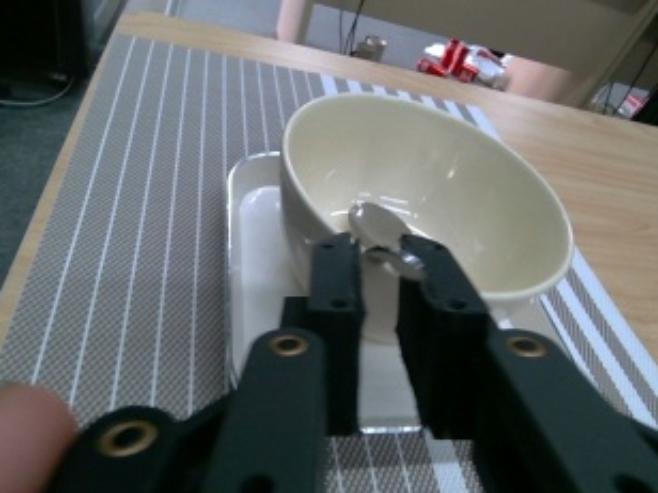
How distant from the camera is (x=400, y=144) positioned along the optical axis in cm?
22.8

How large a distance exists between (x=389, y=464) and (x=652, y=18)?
202.7 cm

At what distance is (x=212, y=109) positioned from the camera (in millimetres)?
295

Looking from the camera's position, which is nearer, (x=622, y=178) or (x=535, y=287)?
(x=535, y=287)

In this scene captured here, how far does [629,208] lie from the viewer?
14.33 inches

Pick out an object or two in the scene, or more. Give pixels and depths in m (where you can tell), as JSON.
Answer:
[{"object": "cream bowl", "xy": [439, 173], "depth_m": 0.232}, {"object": "spoon", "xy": [385, 233]}, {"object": "white tray", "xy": [251, 257], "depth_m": 0.219}]

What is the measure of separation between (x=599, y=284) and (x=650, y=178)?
20.5 cm

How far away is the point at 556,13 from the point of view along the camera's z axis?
5.216 feet

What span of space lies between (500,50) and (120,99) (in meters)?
1.707

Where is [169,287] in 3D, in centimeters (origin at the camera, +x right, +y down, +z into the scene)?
(-6.7, 1.7, 19.6)

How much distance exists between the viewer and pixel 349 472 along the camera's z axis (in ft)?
0.533

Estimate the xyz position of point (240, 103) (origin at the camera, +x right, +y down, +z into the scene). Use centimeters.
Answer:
(-5.9, -9.5, 30.9)

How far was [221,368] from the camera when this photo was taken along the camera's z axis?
17.7 centimetres

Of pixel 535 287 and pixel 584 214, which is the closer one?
pixel 535 287

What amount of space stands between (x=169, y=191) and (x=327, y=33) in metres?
2.010

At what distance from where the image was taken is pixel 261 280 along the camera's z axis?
21.1 centimetres

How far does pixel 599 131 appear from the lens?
461 mm

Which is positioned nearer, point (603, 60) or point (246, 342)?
point (246, 342)
